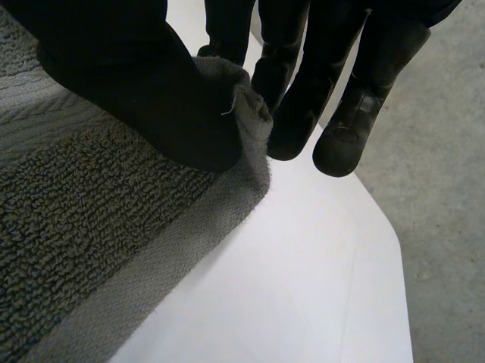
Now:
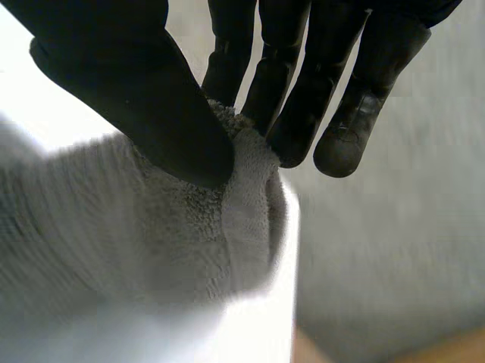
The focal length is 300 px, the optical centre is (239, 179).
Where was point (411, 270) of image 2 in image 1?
out of view
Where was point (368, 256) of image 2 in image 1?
[472, 327]
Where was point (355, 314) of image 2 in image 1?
out of view
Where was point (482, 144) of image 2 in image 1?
out of view
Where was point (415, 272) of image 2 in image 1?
out of view
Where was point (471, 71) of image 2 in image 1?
out of view
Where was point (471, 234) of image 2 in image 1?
out of view
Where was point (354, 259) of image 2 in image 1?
[451, 325]
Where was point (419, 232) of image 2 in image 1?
out of view
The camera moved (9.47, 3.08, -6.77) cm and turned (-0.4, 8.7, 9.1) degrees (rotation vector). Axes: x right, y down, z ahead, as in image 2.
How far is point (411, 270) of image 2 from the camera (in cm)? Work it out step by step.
Match in image 1: out of view, so can't triangulate
Depth by eye ≈ 71.5 cm
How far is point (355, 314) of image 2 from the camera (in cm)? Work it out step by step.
Match in image 1: out of view, so can't triangulate
Depth by eye ≈ 80.6 cm
